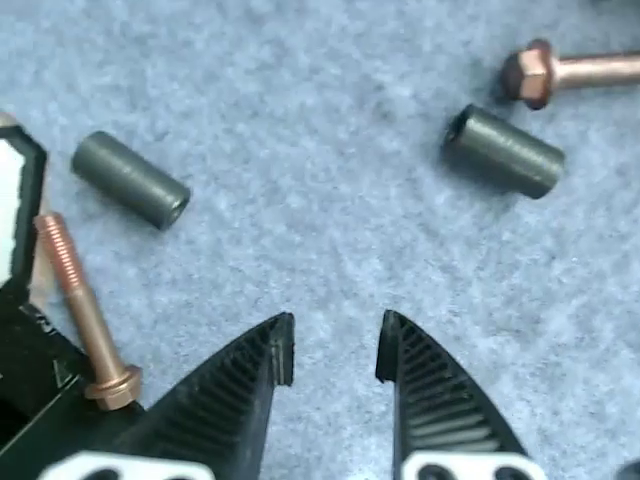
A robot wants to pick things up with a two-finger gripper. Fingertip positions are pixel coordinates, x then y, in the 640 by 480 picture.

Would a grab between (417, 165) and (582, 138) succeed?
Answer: Yes

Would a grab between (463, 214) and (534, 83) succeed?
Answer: No

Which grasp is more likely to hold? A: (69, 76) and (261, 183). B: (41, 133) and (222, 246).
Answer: B

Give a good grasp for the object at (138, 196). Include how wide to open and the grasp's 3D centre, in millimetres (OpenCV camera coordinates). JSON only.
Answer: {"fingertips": [[112, 224], [172, 130]], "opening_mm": 40, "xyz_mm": [-64, -21, 153]}

